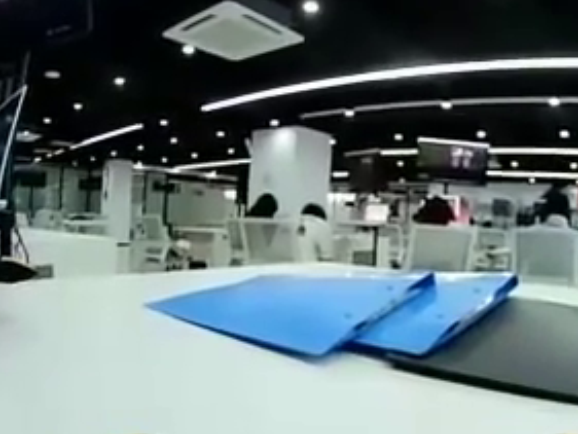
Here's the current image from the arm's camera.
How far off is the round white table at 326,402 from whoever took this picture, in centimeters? about 28.6 cm
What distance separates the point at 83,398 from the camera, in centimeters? about 26.0 cm
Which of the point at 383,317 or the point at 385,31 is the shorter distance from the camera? the point at 383,317
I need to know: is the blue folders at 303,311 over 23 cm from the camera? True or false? true
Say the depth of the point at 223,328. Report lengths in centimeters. about 45.7 cm
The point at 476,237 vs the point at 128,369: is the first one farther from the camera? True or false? true
